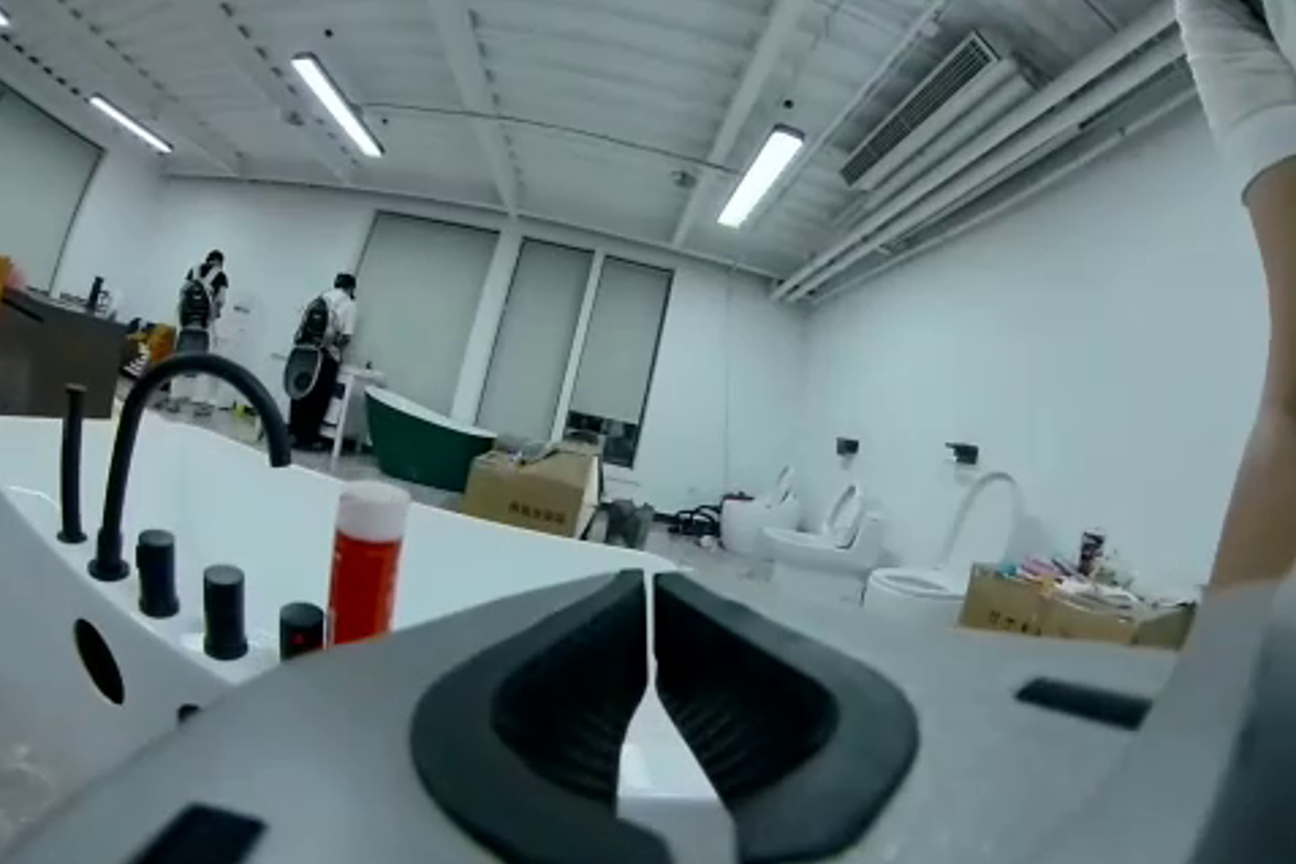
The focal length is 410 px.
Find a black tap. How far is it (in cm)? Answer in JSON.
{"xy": [267, 419], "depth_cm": 34.5}
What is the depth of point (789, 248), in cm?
395.8
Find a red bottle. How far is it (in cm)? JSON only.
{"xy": [370, 512], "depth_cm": 28.4}
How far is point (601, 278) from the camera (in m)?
4.327
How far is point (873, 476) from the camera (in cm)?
279.9
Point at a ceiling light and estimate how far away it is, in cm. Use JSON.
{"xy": [781, 148], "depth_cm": 217.4}
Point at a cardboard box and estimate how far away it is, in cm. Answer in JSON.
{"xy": [547, 495], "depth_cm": 251.2}
